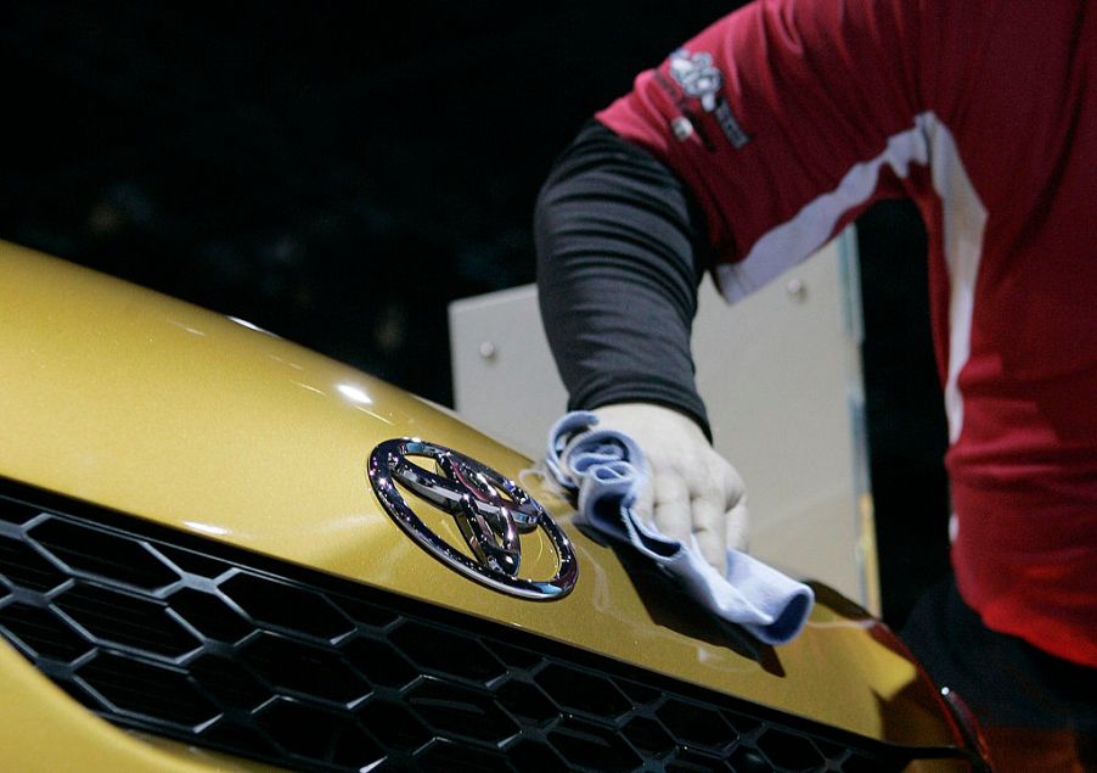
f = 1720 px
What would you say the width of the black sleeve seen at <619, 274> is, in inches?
5.4 in
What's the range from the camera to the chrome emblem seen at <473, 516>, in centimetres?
103.4 cm
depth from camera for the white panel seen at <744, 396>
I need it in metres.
2.103 m
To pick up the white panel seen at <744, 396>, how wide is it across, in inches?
21.7 in
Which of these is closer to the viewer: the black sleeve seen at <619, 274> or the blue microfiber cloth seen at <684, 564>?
the blue microfiber cloth
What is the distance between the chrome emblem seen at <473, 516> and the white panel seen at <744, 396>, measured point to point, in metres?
1.108 m
